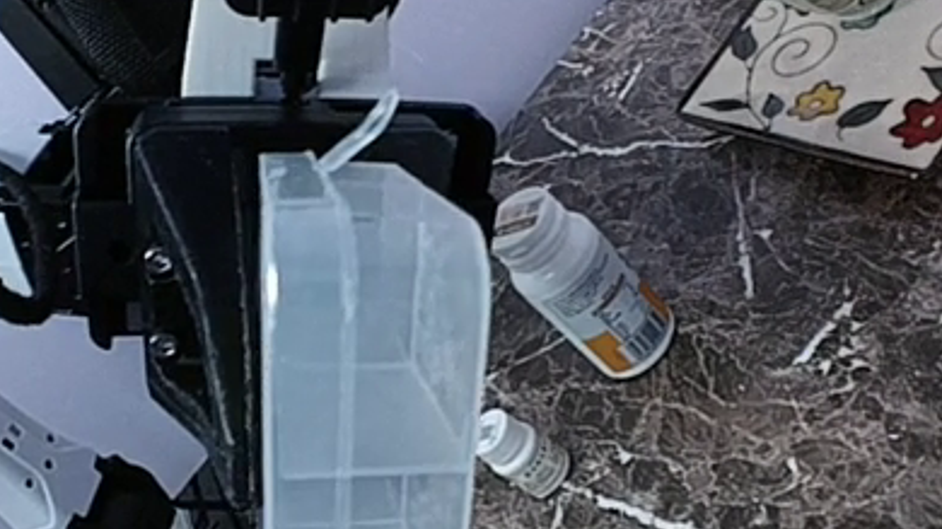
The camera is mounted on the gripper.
Poking the floral tile seen at x=880, y=92 so it drifts toward the white pill bottle seen at x=568, y=269: left or right side, as the camera sees it? Right
Is it wrong to say that the white pill bottle seen at x=568, y=269 sits left of the floral tile seen at x=880, y=92 from the camera's point of view? No
